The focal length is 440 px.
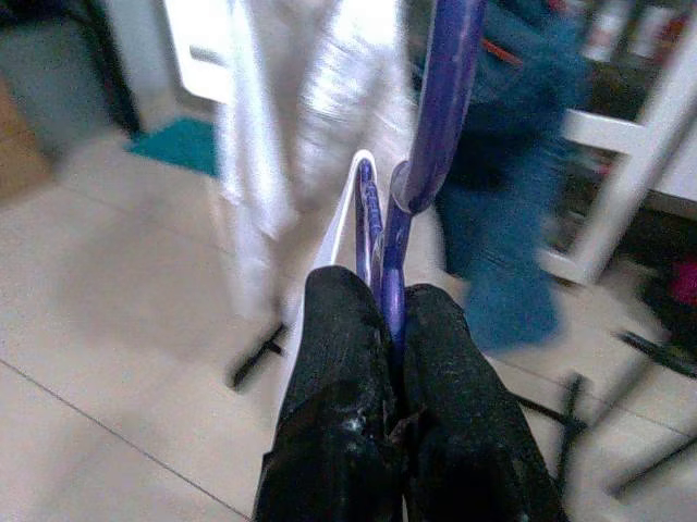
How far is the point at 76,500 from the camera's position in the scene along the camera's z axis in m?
0.79

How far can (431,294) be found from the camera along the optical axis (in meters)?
0.08

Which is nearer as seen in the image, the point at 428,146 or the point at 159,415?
the point at 428,146

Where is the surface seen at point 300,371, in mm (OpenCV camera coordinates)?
(-8, 18, 66)

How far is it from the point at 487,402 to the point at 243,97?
40.4 cm

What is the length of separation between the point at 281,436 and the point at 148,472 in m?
0.93

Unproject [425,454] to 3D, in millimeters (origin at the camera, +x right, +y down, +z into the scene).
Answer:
(10, 27, 59)

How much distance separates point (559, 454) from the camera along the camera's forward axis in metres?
0.84

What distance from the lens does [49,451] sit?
0.84 metres

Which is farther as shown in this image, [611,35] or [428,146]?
[611,35]

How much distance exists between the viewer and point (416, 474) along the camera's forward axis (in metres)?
0.06

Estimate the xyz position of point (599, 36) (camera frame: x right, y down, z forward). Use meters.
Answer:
(0.506, -0.448, 0.895)

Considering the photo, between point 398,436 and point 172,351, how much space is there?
103.1 centimetres

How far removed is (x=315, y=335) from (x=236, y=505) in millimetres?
865

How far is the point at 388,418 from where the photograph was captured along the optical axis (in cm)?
6.2

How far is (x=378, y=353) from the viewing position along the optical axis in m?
0.07

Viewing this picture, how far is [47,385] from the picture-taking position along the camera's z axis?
0.93 m

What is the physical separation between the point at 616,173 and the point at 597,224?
0.14 m

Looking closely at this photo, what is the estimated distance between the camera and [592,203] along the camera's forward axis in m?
1.07

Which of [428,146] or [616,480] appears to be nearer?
[428,146]
